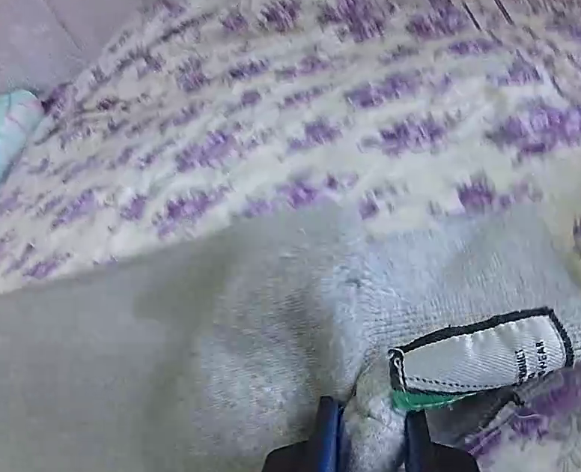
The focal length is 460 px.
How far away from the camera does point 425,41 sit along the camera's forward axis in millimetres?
428

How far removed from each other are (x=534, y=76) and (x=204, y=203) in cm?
25.2

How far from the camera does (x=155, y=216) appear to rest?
333 mm

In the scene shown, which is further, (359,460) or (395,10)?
(395,10)

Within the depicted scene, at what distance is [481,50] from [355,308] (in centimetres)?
34.3

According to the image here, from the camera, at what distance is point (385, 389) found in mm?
100

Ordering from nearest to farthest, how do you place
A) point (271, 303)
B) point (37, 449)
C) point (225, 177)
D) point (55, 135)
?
point (271, 303) < point (37, 449) < point (225, 177) < point (55, 135)

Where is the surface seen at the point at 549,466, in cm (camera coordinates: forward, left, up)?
(10.1, -7.0, -6.3)

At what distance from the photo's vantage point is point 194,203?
322 millimetres

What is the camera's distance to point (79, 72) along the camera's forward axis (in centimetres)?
79.9

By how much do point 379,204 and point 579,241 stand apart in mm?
104

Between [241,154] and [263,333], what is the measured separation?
253 millimetres

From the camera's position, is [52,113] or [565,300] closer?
[565,300]

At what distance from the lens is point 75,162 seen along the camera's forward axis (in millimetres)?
592

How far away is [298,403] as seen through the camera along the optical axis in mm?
110

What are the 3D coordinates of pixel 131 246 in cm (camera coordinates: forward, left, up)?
(31.2, 11.2, -0.5)

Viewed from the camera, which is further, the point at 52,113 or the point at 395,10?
the point at 52,113

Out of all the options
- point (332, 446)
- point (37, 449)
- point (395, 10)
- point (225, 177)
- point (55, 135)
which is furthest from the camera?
point (55, 135)

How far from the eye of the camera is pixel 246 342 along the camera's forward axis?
0.12 m

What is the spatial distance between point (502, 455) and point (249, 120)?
1.167 ft

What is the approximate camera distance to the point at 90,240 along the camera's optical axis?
1.160 ft

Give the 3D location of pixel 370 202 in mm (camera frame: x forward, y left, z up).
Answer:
(239, -42, 18)
